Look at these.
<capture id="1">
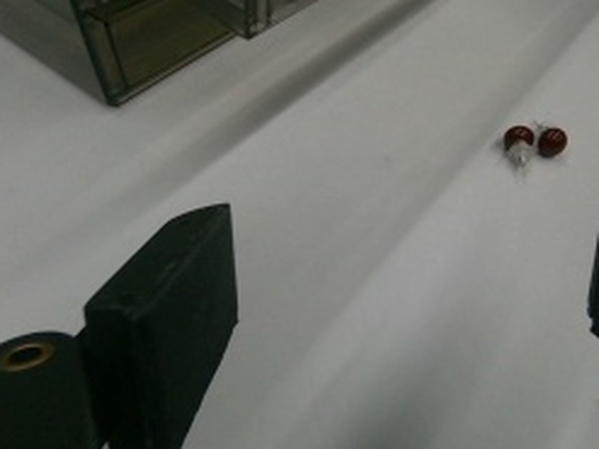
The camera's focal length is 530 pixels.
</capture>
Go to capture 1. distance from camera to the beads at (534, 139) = 19 cm
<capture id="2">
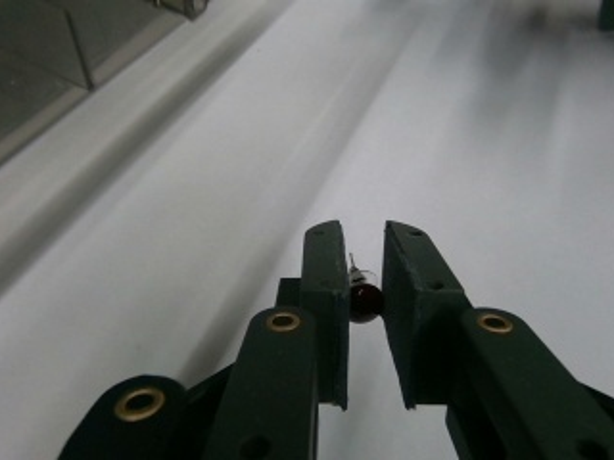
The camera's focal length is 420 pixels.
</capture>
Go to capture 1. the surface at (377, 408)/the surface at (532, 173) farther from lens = The surface at (532, 173)
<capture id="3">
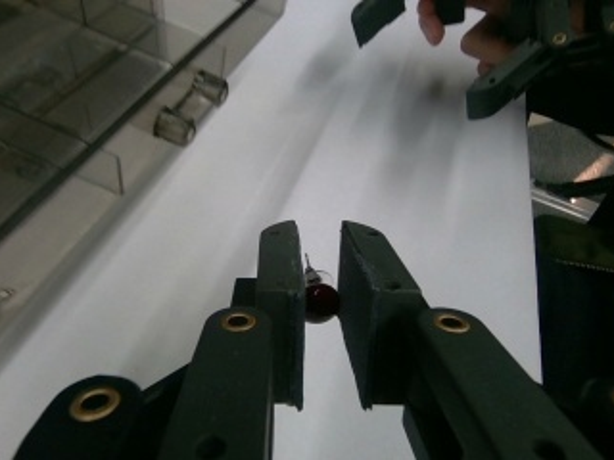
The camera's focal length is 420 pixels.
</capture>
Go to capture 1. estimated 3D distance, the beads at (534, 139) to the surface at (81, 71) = 17 cm
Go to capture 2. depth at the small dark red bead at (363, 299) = 10 cm
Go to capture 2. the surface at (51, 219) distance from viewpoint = 15 cm
